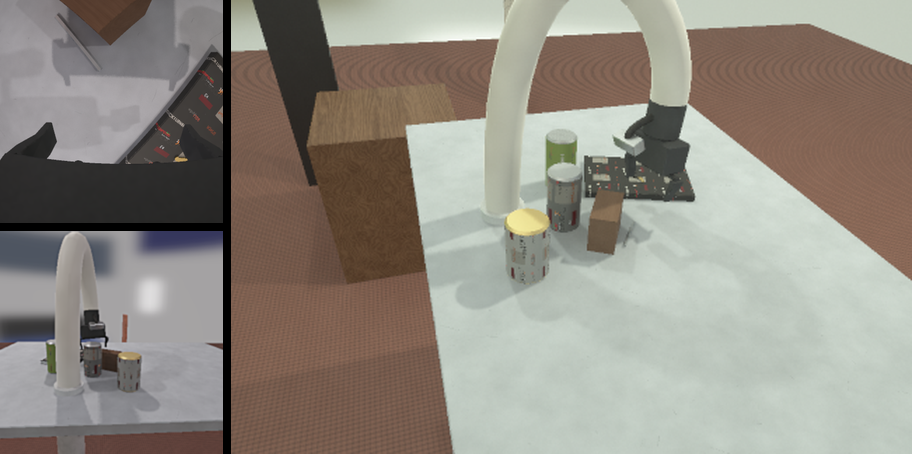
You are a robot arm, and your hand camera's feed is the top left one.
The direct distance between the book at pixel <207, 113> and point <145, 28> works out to 119 millimeters.
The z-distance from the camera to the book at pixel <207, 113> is 144 millimeters.
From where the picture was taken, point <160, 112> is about 165 millimeters away.
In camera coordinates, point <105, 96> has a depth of 164 millimeters.
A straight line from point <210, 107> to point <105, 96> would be 124 millimeters long.
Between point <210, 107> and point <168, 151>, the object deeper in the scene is point <168, 151>.
